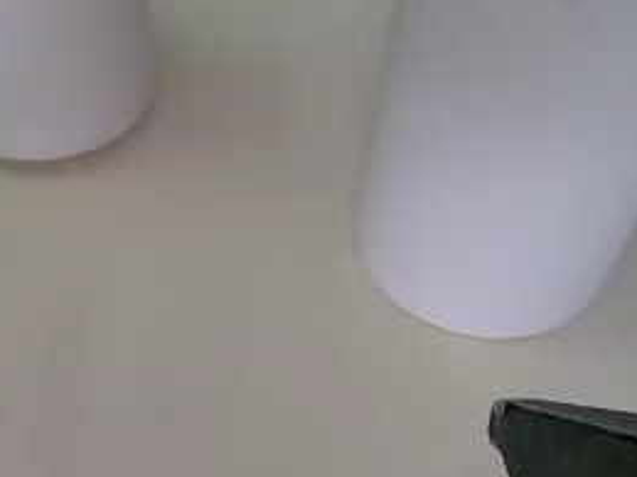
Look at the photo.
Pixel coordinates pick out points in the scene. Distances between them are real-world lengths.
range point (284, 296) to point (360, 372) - 1.3 inches
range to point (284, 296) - 11.7 inches
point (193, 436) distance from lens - 10.2 inches
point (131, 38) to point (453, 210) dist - 4.6 inches
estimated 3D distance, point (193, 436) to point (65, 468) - 1.4 inches
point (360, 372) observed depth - 11.2 inches
